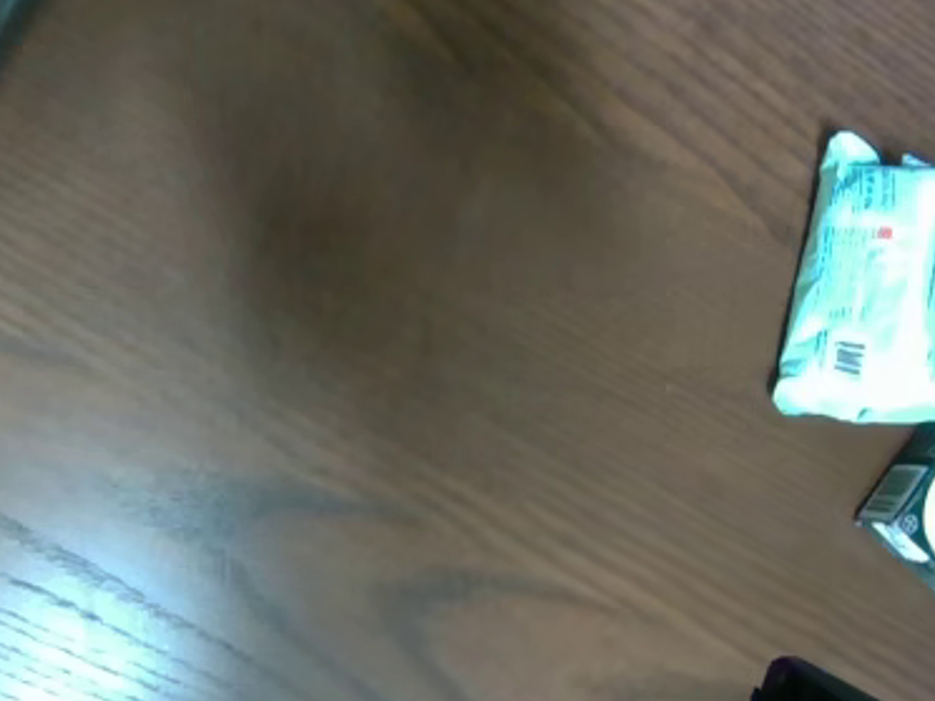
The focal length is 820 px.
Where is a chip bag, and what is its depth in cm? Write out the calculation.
Pixel: (873, 368)
Endpoints: (865, 421), (909, 161)
Size in pixels = sqrt((909 - 865)^2 + (421 - 161)^2) = 264 px
Actual size: about 11.1 cm
Depth = focal length * actual size / size in pixels = 820 * 11.1 / 264 = 34.5 cm
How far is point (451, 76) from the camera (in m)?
0.341
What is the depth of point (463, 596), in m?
0.347
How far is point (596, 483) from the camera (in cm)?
35.4
